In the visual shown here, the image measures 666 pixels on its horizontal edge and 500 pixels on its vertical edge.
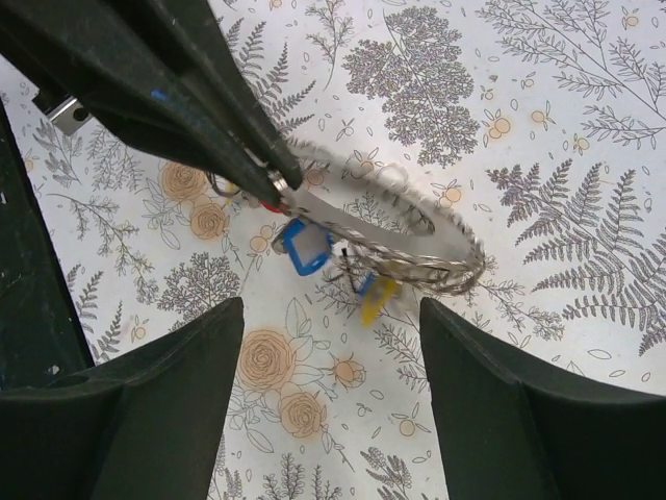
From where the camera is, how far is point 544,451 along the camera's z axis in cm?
6.1

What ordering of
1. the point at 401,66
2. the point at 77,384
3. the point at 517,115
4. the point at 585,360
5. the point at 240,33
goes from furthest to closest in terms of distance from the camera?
the point at 240,33 → the point at 401,66 → the point at 517,115 → the point at 585,360 → the point at 77,384

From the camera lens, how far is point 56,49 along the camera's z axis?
12.6 centimetres

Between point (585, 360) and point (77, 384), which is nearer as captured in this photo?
point (77, 384)

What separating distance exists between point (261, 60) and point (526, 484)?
323 mm

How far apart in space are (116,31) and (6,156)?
0.988 feet

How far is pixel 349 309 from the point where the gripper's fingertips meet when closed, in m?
0.116

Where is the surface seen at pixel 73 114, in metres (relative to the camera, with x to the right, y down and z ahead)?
(-0.103, -0.056, 0.160)

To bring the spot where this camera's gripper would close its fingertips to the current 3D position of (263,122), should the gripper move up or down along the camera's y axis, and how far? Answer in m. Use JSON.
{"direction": "up", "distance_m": 0.062}

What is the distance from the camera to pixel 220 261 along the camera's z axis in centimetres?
28.4

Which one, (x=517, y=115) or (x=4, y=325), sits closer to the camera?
(x=517, y=115)

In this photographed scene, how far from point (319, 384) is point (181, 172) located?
0.183 m

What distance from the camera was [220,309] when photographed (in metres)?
0.129

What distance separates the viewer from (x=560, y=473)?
60 mm

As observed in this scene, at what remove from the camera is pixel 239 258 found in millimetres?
282

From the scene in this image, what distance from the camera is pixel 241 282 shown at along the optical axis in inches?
10.94

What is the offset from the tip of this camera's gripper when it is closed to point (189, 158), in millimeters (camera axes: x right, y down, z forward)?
(-52, -55, 3)

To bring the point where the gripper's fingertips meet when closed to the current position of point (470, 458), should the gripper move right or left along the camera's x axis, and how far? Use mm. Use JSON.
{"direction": "right", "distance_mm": 33}

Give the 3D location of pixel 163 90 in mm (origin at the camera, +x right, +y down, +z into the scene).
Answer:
(-51, -49, 121)

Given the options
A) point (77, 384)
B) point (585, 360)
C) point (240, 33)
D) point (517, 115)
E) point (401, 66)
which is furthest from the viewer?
point (240, 33)

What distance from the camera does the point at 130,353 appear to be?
0.094 metres

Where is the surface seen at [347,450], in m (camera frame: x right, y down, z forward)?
(0.008, 0.118, 0.245)

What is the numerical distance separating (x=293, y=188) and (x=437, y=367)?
0.249ft

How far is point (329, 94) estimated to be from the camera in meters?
0.301

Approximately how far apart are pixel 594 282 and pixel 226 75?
237 millimetres

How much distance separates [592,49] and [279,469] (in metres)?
0.347

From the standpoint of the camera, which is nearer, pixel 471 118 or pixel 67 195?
pixel 471 118
